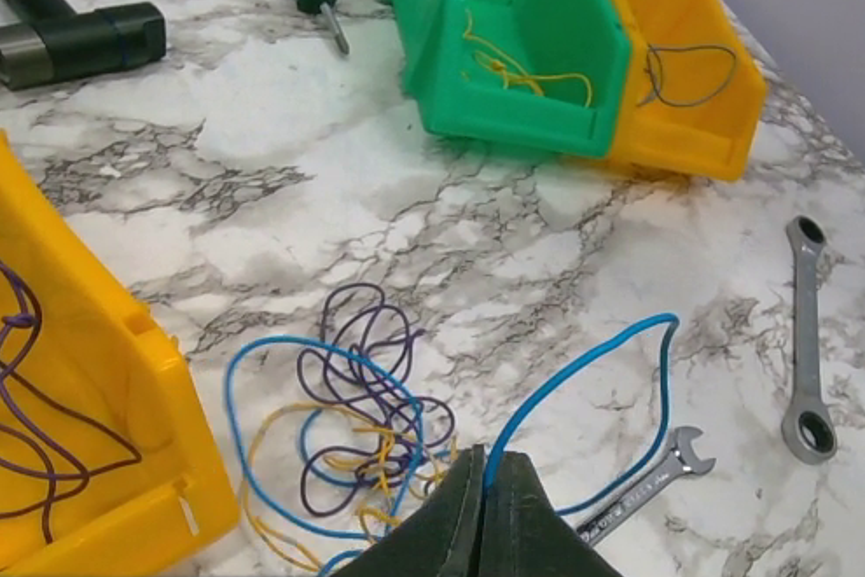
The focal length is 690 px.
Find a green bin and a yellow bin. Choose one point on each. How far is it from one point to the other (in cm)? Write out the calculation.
Green bin: pixel (453, 48), depth ≈ 36.1 cm
Yellow bin: pixel (103, 359), depth ≈ 21.6 cm
Offset in the image plane ≈ 19.5 cm
Depth offset = 36.1 − 21.6 = 14.5 cm
Total distance = √(offset in the image plane² + depth offset²) = √(19.5² + 14.5²) = 24.3 cm
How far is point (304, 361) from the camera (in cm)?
30.4
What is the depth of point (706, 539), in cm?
35.9
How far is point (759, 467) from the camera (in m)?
0.402
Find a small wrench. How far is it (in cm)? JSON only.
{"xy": [806, 427], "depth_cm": 44.0}
